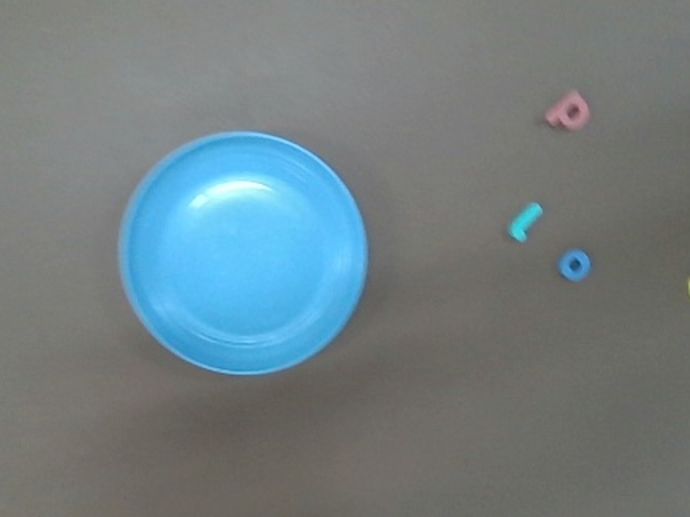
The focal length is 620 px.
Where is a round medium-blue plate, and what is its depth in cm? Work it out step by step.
Location: (244, 255)
Opposite edges: (119, 253), (367, 253)
Apparent size = 367 − 119 = 248 px
Actual size ≈ 19.9 cm
Distance from the camera = focal length × actual size ÷ apparent size = 620 × 19.9 ÷ 248 = 49.8 cm
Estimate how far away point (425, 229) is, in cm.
52.5
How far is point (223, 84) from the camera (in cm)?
50.0
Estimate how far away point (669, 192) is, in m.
0.52
